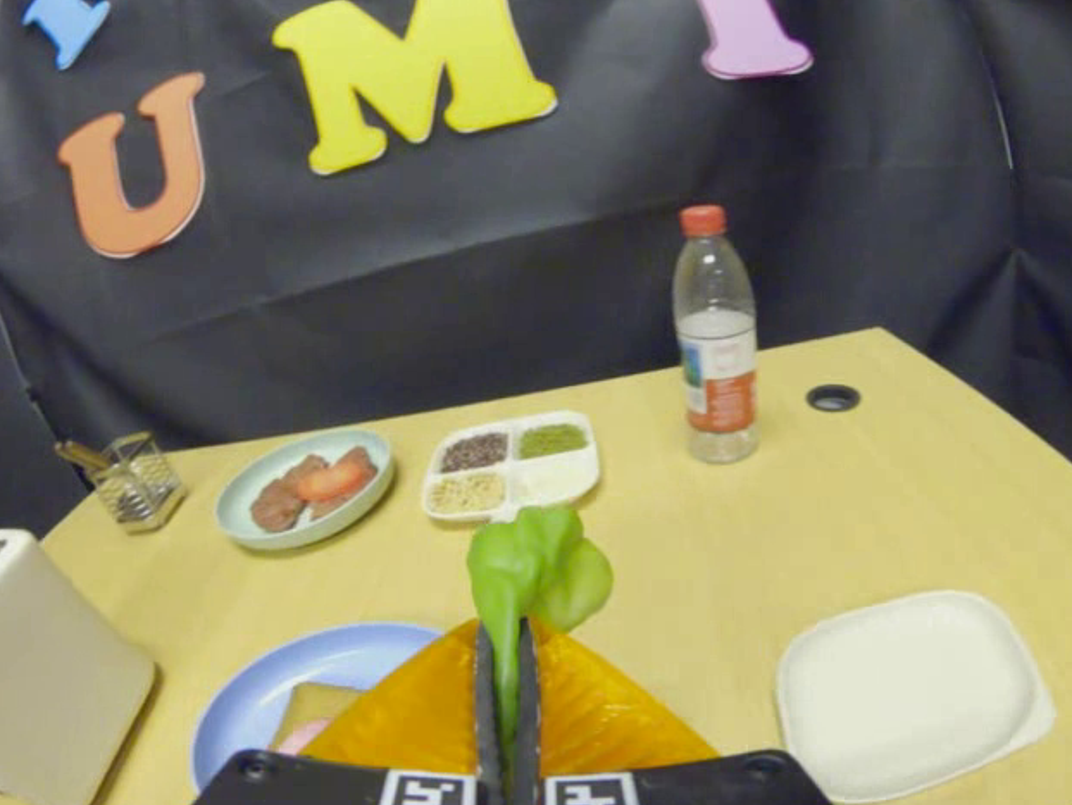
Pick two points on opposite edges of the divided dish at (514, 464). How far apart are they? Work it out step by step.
Actual size ≈ 16.7 cm
Edges: (423, 485), (599, 452)
Size in pixels = √((599 − 423)² + (485 − 452)²) = 179 px
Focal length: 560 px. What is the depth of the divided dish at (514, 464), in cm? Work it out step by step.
Depth = focal length × actual size / size in pixels = 560 × 16.7 / 179 = 52.2 cm
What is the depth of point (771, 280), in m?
0.76
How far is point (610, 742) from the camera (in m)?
0.08
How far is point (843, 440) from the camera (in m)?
0.43
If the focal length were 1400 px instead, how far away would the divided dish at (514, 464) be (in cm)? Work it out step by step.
Depth = focal length × actual size / size in pixels = 1400 × 16.7 / 179 = 130.6 cm
